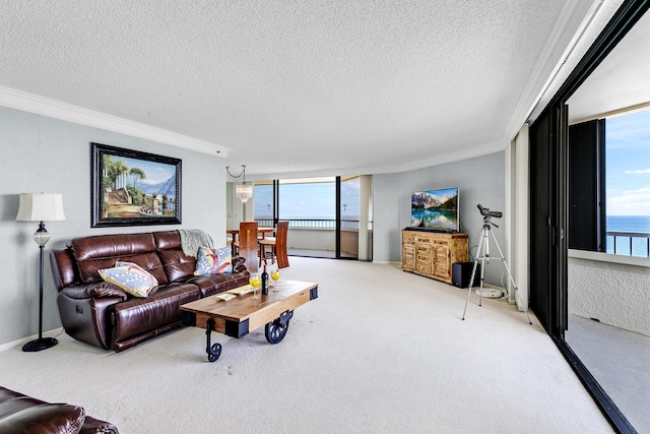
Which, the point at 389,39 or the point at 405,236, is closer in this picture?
the point at 389,39

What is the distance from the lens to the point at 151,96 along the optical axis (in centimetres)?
292

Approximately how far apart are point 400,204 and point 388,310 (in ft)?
12.2

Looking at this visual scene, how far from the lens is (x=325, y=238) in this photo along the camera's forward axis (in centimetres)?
952

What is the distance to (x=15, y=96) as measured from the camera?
279cm

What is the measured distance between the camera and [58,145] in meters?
3.16

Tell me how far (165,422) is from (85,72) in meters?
2.65

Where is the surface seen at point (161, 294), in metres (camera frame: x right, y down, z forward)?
(-1.61, 0.76, 2.96)

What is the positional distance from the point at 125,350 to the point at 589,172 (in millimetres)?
5137

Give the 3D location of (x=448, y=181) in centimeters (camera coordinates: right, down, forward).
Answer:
(242, -70, 591)

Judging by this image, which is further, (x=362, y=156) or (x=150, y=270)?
(x=362, y=156)

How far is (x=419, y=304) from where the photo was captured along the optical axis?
4043 mm

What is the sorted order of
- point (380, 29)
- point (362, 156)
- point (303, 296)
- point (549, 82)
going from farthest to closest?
point (362, 156) → point (303, 296) → point (549, 82) → point (380, 29)

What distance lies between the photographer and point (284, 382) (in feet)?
7.18

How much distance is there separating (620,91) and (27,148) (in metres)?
5.74

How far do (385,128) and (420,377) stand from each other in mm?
2969

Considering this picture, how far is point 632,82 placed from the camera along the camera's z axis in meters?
2.69

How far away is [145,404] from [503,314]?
12.1 feet

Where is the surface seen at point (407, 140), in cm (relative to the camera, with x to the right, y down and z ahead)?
(129, -119, 470)

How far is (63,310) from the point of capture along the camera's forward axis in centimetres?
282

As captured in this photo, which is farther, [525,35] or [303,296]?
[303,296]

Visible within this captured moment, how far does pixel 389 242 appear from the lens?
23.6 ft

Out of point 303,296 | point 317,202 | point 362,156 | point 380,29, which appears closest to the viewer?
point 380,29
